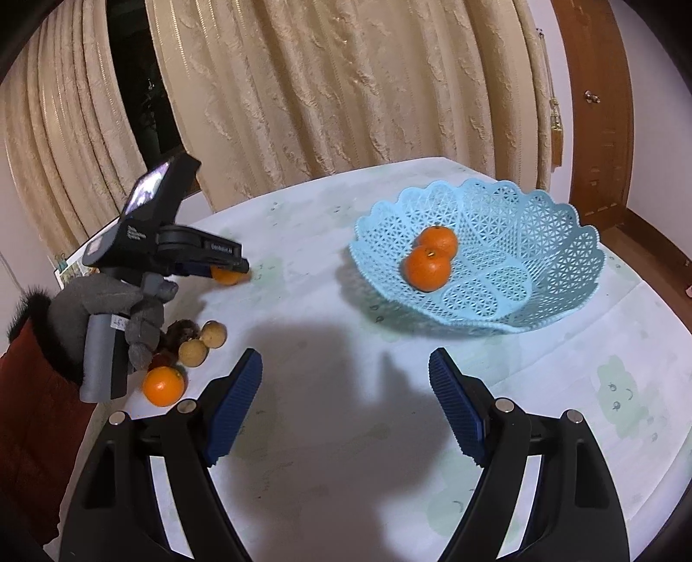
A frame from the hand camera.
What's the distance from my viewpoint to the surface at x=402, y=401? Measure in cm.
15.4
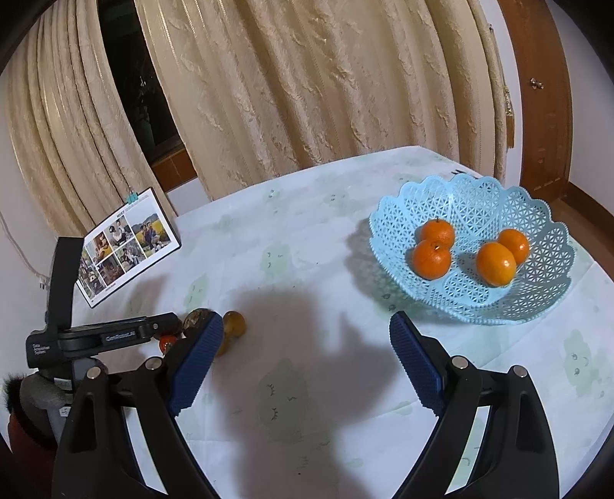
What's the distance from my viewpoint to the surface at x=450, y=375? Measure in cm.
6.2
